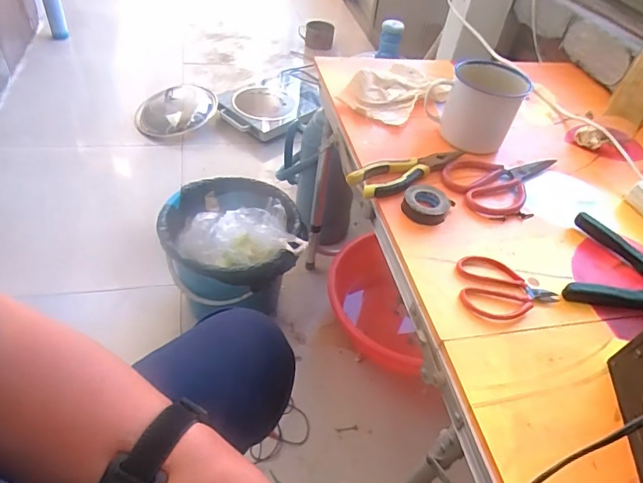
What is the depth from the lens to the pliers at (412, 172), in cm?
59.2
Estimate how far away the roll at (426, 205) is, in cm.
54.2
